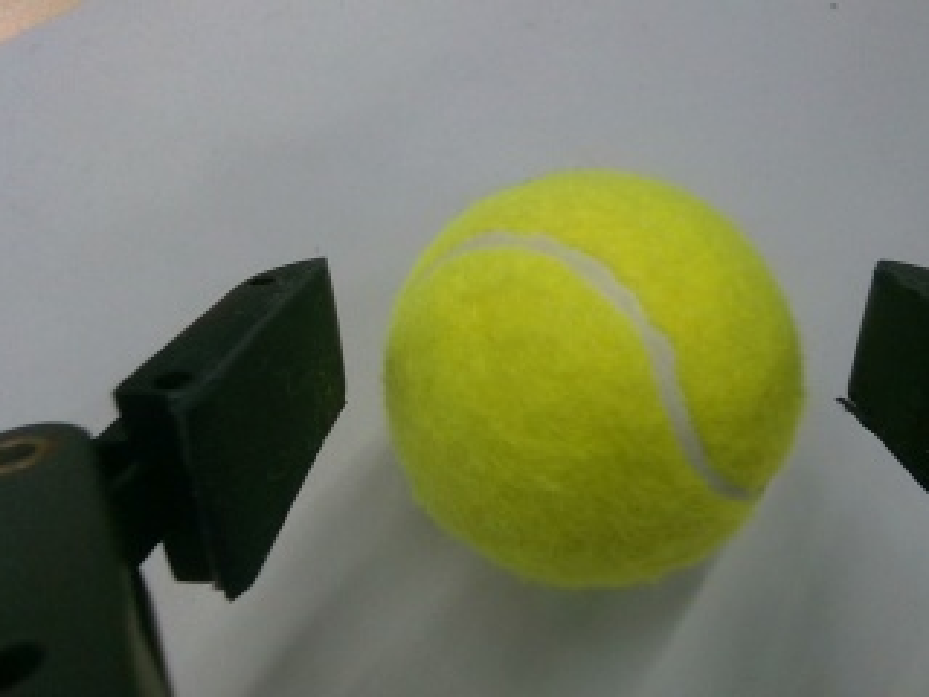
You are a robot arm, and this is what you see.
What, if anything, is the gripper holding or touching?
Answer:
The gripper is not holding or touching anything, as its fingers are open with a gap on each side of the ball.
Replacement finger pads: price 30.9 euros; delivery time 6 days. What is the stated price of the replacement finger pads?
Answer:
30.9 euros
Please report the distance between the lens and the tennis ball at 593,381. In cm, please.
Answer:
Approx. 7.4 cm
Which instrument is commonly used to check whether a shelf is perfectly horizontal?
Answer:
A spirit level
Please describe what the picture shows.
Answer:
The picture shows a yellow-green tennis ball with a pale seam resting on a plain light grey surface, with dark gripper fingers on either side of it.
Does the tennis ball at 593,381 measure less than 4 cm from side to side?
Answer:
No
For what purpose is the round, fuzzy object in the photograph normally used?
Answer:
It is normally used for playing tennis.
